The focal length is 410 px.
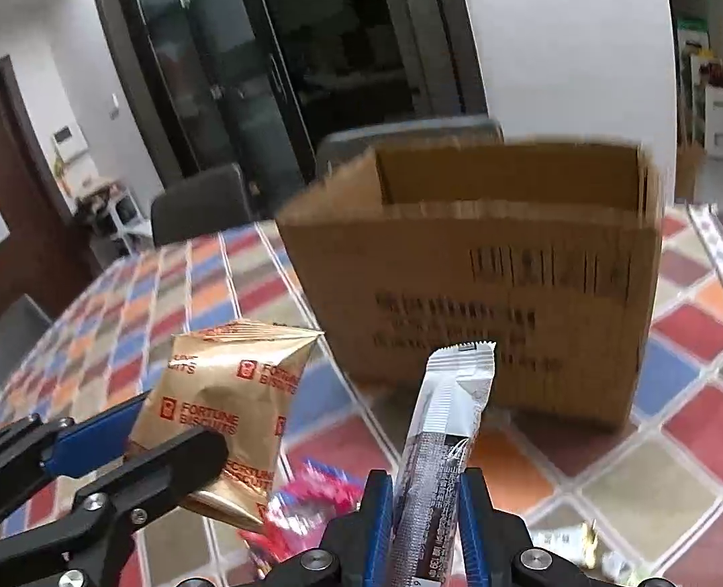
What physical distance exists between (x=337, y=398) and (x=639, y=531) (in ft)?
0.81

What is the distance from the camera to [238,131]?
169.7cm

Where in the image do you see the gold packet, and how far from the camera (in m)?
(223, 410), 0.122 m

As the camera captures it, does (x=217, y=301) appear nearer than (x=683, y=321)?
No

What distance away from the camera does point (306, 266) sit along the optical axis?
0.28 m

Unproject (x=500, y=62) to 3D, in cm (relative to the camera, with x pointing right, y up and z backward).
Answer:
(37.6, 71.3, -105.7)

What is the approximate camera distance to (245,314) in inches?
19.90

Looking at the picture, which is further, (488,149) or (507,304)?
(488,149)

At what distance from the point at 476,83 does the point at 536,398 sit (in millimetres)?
1165

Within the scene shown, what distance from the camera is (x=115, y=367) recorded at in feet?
1.75

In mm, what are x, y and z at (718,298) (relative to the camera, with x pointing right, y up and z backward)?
(329, 12, -282)

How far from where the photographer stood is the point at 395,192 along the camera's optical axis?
378mm

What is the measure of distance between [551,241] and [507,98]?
1159 millimetres

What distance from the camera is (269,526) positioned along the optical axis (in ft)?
0.74

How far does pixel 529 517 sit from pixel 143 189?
2293 mm

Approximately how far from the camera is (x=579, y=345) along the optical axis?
0.20 m

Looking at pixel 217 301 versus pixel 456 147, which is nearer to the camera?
pixel 456 147

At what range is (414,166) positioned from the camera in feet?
1.16
